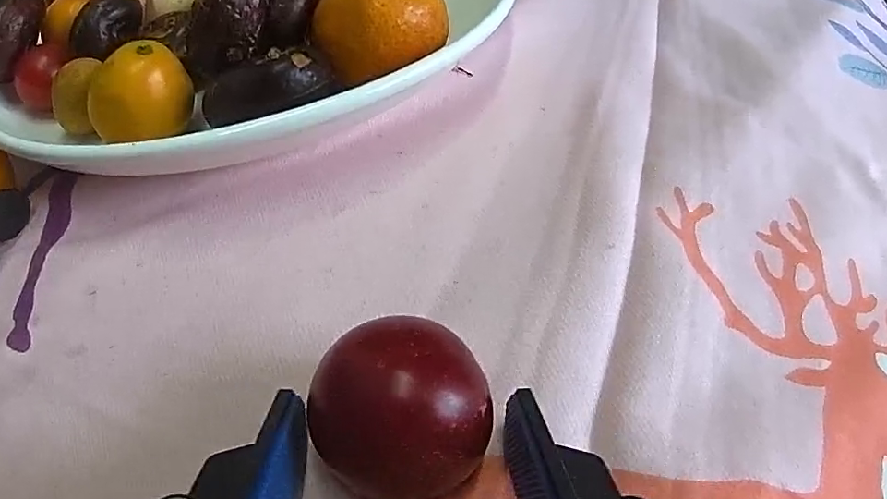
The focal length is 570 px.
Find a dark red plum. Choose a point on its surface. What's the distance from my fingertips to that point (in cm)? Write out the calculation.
Where the fingertips would meet: at (413, 418), depth ≈ 12.9 cm
Dark red plum: at (401, 408), depth ≈ 10.3 cm
Ahead = object depth - fingertip depth = 10.3 - 12.9 = -2.6 cm
Right of the fingertips ≈ -0.2 cm
Down from the fingertips ≈ -0.9 cm
Total distance = √(ahead² + right² + down²) = √((-2.6)² + (-0.2)² + (-0.9)²) = 2.8 cm
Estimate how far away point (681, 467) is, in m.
0.12
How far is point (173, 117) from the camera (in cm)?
16.7
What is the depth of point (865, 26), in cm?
24.5
